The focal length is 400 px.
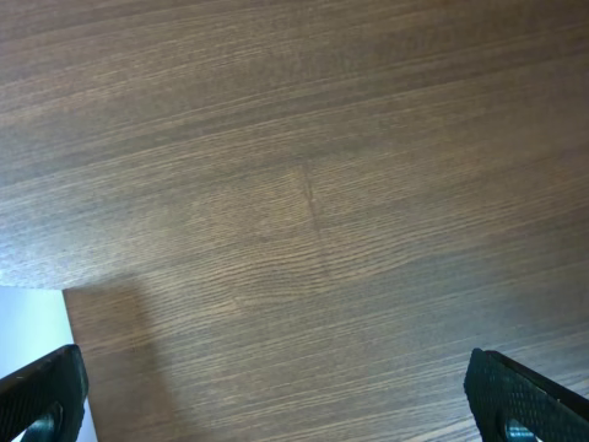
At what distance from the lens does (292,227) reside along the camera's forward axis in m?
0.32

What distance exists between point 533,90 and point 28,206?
44.0 centimetres

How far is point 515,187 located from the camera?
0.33 m

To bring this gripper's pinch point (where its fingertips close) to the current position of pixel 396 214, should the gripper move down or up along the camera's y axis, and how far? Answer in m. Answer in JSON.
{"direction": "up", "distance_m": 0.040}

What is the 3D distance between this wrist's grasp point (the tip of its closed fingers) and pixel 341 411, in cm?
22.5

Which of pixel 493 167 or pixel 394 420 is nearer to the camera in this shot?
pixel 394 420

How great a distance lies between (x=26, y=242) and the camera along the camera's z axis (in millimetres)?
310

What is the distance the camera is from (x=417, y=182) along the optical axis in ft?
1.08

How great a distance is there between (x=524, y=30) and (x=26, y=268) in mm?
475

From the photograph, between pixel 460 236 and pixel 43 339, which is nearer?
pixel 43 339

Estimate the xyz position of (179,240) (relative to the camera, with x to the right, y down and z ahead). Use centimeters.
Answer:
(-9.1, 1.5, 31.4)

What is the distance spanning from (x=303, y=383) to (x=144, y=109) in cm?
25.8

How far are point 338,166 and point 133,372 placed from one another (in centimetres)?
22.5

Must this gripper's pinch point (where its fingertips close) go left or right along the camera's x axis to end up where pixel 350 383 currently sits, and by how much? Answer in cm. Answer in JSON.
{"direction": "right", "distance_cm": 4.3}

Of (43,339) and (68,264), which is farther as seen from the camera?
(68,264)

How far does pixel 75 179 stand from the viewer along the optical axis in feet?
1.06

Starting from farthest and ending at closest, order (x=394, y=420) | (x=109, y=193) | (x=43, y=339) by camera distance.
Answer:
(x=109, y=193), (x=394, y=420), (x=43, y=339)

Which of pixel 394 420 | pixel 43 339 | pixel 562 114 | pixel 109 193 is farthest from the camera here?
pixel 562 114

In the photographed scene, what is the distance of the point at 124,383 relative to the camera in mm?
290

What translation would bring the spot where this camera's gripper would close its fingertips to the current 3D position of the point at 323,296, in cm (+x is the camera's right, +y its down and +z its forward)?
(2.4, 2.4, 21.3)

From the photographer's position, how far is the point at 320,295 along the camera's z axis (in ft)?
1.01

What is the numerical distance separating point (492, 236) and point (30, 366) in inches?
12.78

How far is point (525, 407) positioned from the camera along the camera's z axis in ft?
0.25

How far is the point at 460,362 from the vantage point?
0.30 m

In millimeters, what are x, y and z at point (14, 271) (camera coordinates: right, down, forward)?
(-220, 40, 305)

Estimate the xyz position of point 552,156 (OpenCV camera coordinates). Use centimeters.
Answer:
(21.8, -5.5, 33.9)

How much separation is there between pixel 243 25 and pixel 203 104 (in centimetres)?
8.6
